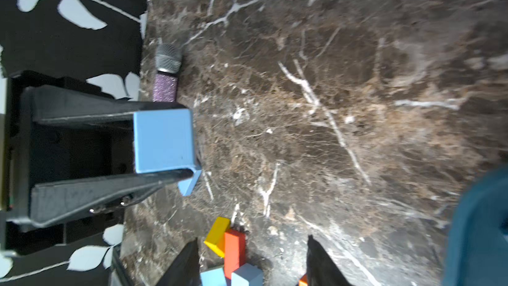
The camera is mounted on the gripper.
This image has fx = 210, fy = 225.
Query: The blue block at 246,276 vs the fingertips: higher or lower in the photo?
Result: Lower.
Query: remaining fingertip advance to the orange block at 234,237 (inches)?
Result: 5.4 in.
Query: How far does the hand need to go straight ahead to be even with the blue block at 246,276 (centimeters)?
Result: 9.8 cm.
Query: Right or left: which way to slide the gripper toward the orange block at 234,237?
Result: Left.
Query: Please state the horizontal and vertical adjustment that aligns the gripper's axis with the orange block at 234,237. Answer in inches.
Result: Left by 0.9 in, down by 6.7 in.
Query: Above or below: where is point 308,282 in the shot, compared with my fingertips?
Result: Below.
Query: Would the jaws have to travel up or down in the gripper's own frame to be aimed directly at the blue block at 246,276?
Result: Down.
